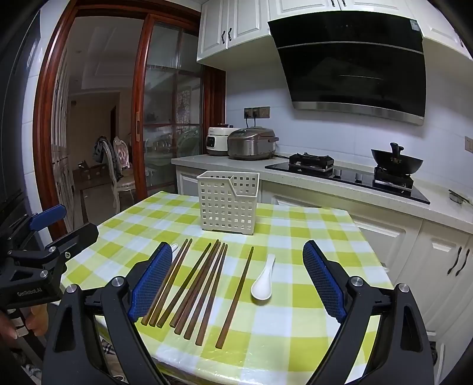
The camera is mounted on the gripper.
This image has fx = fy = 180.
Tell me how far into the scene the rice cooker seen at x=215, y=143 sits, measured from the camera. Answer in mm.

About 1333 mm

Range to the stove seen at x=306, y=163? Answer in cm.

About 90.7 cm

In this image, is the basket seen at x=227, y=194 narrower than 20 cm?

Yep

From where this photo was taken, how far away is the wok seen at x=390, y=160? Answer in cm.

About 59.0 cm

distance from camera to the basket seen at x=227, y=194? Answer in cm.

About 44.3 cm

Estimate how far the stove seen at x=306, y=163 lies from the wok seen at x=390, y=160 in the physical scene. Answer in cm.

About 44.6 cm

